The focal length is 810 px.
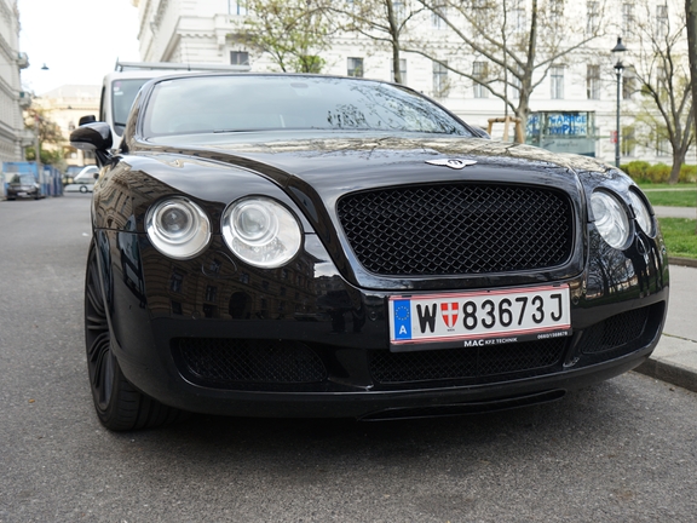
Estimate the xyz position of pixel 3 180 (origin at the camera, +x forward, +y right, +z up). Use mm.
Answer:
(51738, -21860, 5093)

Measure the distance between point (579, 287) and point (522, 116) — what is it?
2178cm

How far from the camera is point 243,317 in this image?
2.31 meters

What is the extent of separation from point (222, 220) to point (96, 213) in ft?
2.66

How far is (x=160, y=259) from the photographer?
2374 mm

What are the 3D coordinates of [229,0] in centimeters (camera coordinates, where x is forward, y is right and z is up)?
(4883, -715, 1564)

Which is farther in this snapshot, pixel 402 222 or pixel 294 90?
pixel 294 90

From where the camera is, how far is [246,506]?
2303 millimetres

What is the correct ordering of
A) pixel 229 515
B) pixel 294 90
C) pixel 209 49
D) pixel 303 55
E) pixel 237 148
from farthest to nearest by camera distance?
pixel 209 49 → pixel 303 55 → pixel 294 90 → pixel 237 148 → pixel 229 515

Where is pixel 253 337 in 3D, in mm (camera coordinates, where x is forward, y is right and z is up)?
(2334, -272, -217)

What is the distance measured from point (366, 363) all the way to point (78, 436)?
1216 millimetres

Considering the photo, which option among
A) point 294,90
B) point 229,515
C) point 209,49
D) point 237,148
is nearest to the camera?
point 229,515

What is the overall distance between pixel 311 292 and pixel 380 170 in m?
0.47

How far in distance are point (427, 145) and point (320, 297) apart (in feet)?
2.86

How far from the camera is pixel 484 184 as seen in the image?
255 cm

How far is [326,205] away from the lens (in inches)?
95.2

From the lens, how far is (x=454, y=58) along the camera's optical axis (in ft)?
154

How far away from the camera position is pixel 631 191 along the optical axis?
2.91m

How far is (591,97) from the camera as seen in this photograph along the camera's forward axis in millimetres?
55601

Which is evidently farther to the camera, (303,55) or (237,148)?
(303,55)

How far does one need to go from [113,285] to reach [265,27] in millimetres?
21704

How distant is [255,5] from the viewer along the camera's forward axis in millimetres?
23073

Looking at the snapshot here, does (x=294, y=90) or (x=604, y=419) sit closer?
(x=604, y=419)
